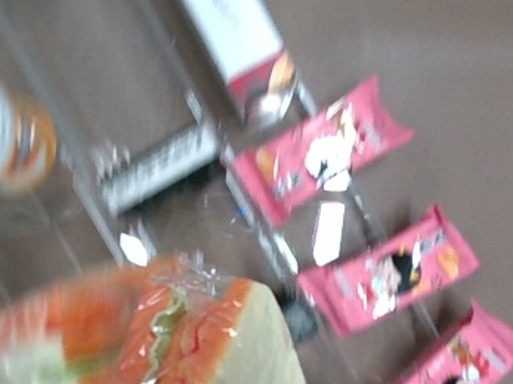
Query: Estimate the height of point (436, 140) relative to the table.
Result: roughly 0.0 centimeters
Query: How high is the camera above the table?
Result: roughly 48.3 centimeters
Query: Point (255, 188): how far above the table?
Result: roughly 5.6 centimeters
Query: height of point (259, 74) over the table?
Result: roughly 11.3 centimeters
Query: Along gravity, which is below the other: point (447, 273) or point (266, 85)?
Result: point (447, 273)
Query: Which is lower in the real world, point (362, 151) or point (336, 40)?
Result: point (336, 40)
